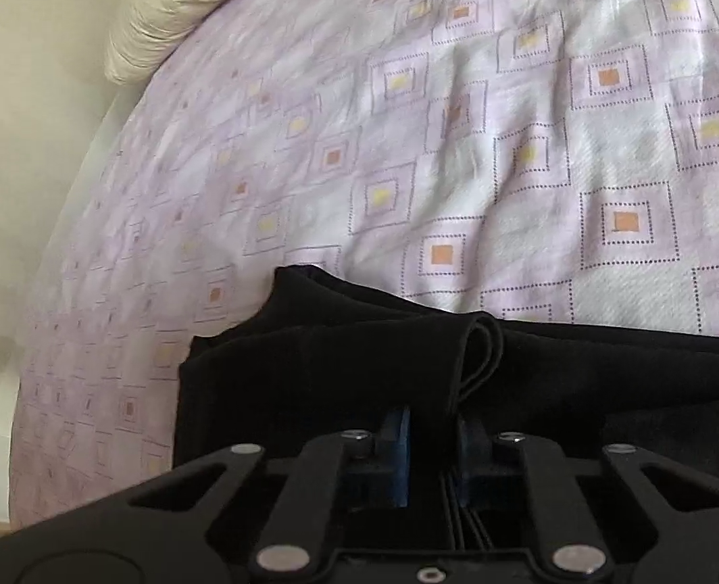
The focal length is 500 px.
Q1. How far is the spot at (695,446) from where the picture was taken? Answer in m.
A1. 0.114

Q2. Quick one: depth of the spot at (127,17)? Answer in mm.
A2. 652

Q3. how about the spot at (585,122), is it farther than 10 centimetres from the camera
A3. Yes

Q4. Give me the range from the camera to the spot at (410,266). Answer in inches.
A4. 9.3

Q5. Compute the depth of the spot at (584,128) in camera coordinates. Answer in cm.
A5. 20.2

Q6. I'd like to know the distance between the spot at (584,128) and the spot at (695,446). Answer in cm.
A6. 14.9

